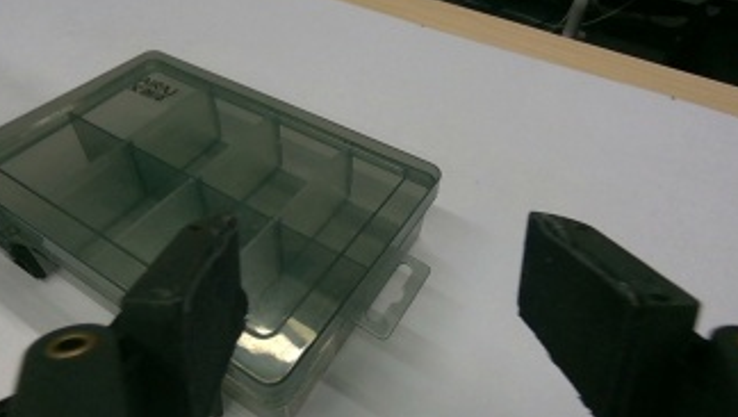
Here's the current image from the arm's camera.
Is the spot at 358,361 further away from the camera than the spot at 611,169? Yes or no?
No
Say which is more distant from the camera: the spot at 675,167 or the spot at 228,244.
The spot at 675,167
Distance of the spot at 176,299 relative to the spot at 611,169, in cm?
Approximately 31.0 cm
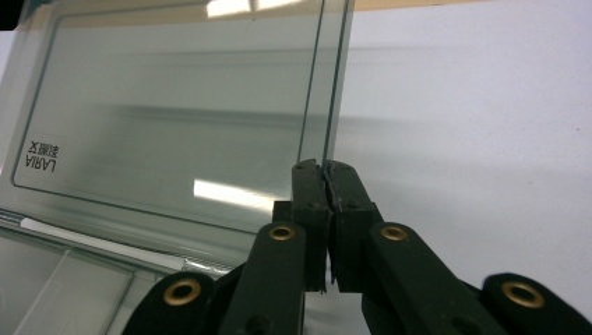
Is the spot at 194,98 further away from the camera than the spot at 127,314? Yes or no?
Yes
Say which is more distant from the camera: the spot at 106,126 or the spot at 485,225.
The spot at 106,126
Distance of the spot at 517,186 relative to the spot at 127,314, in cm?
Approximately 19.2 cm
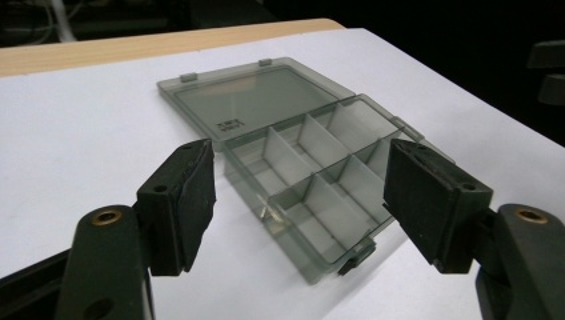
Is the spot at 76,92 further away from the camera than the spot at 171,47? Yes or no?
No
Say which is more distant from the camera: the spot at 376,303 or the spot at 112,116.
The spot at 112,116
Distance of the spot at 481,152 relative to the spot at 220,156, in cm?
Approximately 35.4 cm
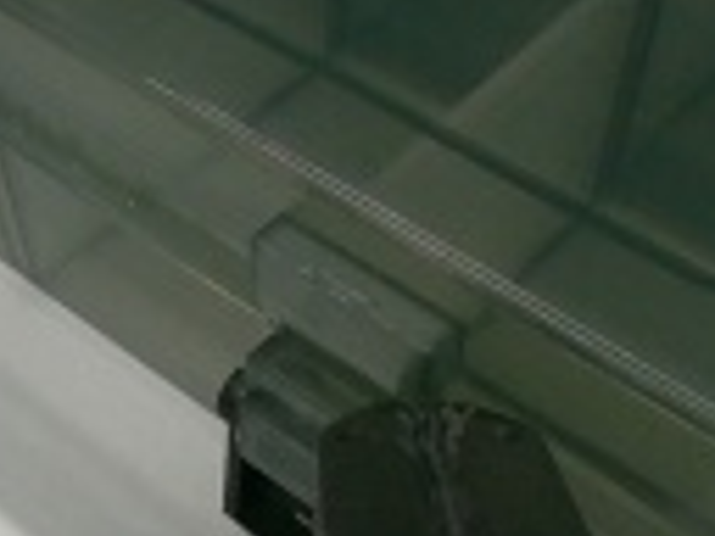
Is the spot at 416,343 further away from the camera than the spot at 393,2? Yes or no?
No
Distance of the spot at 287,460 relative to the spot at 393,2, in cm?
Approximately 9.9 cm
